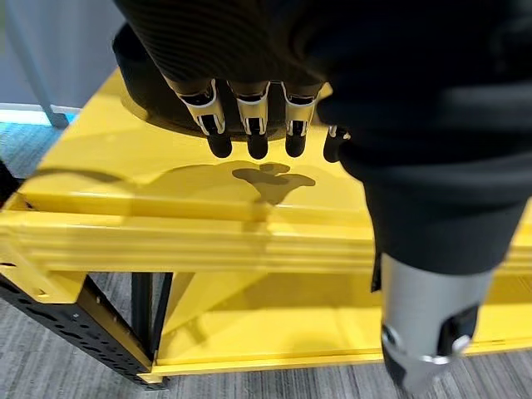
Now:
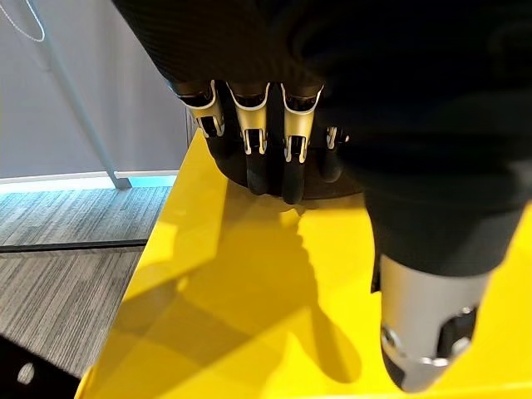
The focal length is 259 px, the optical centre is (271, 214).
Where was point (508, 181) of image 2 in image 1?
on the gripper
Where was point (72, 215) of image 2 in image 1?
[0, 149]
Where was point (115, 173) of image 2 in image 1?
[52, 106]
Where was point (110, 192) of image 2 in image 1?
[46, 129]
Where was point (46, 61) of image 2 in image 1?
out of view
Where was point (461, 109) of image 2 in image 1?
on the gripper
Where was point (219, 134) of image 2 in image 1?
on the gripper
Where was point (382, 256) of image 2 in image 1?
on the gripper
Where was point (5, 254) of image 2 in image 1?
out of view
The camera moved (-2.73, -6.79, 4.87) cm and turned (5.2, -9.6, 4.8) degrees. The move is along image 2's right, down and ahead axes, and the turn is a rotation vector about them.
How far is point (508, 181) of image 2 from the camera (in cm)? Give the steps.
In image 1: it moves with the camera, so can't triangulate
Depth by eye ≈ 4.7 cm
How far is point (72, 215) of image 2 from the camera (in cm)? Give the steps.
In image 1: (0, 149)
Lens distortion: small
Corrected for the turn = (0, 149) rotated by (-5.2, 9.6, -4.8) degrees = (78, 198)
Parallax in y = 198 - 215 = -17 px
Pixels from centre = 198 - 214 = -16 px
Depth = (focal length · move down - pixels from centre · move ahead) / parallax = (259 · (-6.79) - (-16) · 4.87) / (-17) = (-1758.61 - (-77.92)) / (-17) = -1680.69 / (-17) = 98.9 cm
